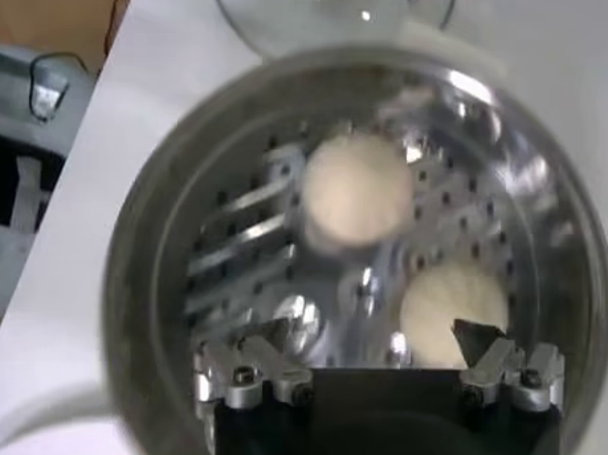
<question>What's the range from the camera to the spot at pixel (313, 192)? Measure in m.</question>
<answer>0.30 m</answer>
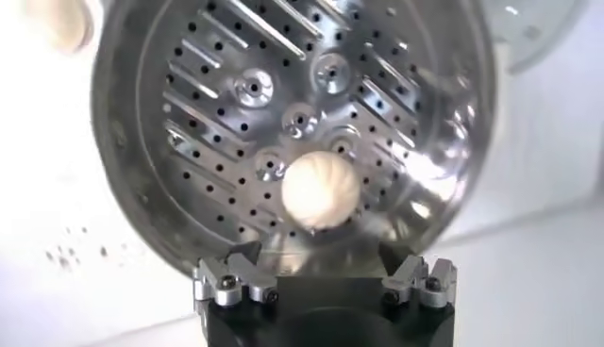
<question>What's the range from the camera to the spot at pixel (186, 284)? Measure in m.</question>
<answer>0.49 m</answer>
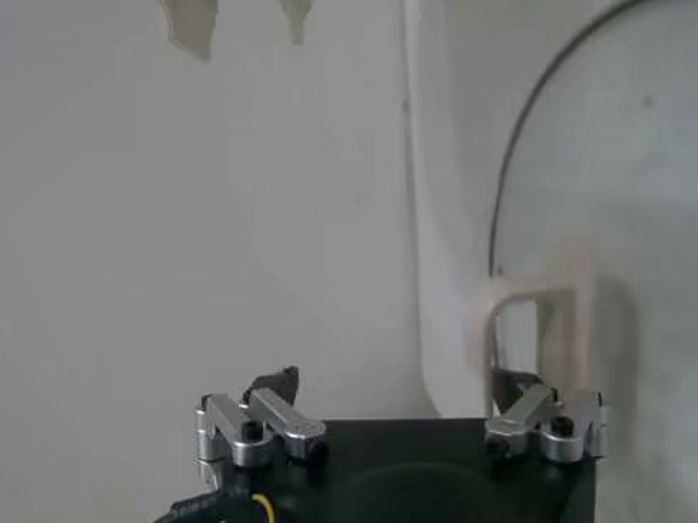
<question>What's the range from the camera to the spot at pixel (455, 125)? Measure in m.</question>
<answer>0.40 m</answer>
